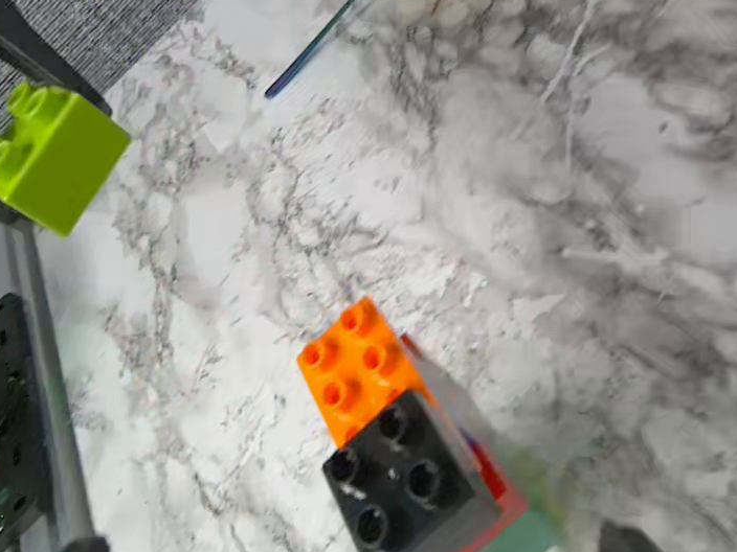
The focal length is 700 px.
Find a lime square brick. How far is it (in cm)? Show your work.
Position in the image: (52, 155)
Endpoints: (11, 206), (84, 99)
Size in the image = sqrt((84 - 11)^2 + (206 - 99)^2) = 130 px
True size: about 3.1 cm
Distance = focal length * true size / size in the image = 700 * 3.1 / 130 = 16.7 cm
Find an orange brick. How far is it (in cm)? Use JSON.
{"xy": [356, 372], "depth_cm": 22.2}
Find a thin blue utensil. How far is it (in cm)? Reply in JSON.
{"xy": [332, 25], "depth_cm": 54.4}
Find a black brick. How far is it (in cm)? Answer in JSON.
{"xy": [407, 486], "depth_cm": 17.1}
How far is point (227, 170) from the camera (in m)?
0.534
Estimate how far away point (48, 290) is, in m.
0.581
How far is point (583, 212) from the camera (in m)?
0.355
